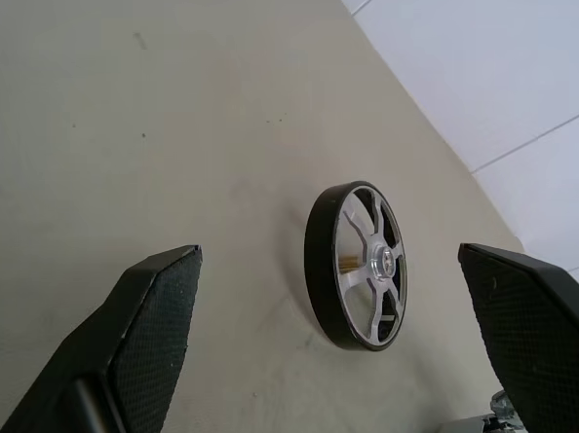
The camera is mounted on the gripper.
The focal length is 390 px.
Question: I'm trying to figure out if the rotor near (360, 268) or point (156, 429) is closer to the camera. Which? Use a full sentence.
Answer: Of the two, the rotor near (360, 268) and point (156, 429), the one nearest the camera is point (156, 429).

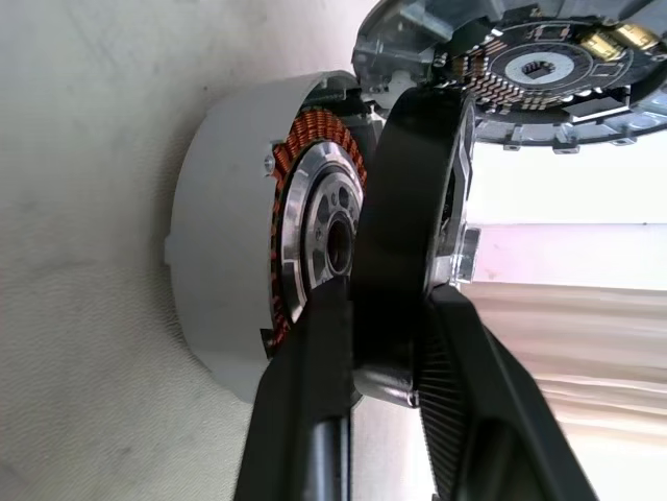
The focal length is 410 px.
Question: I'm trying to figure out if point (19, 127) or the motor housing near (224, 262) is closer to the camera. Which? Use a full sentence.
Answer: Of the two, point (19, 127) and the motor housing near (224, 262), the one nearest the camera is point (19, 127).

